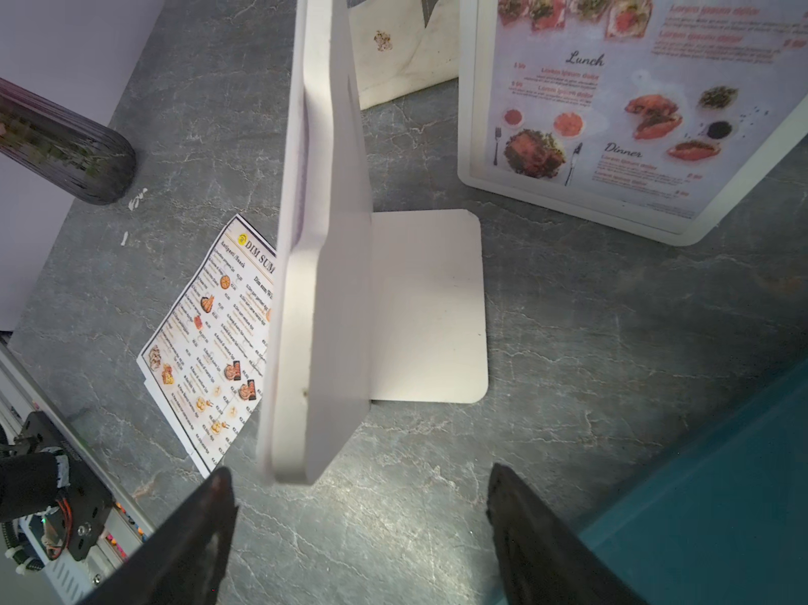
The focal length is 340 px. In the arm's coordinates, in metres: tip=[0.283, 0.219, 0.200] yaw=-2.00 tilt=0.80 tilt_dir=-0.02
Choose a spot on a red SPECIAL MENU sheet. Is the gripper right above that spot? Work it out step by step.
Red SPECIAL MENU sheet: at (642, 93)
Going straight down, the gripper lands at: (451, 428)
Error right in the picture ≈ 0.118 m
Error up in the picture ≈ 0.165 m
Picture right, in the arm's axes = (cos(yaw), sin(yaw)) = (cos(-2.00), sin(-2.00)) = (-0.416, -0.909)
Picture up, in the arm's axes = (-sin(yaw), cos(yaw)) = (0.909, -0.416)
Move = error right × picture right + error up × picture up = 0.118 × (-0.416, -0.909) + 0.165 × (0.909, -0.416) = (0.101, -0.176) m
Goal = tip + move = (0.283, 0.219) + (0.101, -0.176) = (0.384, 0.043) m
Length of the move = √(0.101² + (-0.176)²) = 0.203 m
Lined up (within 0.02 m)? 0.203 ≥ 0.02, so no
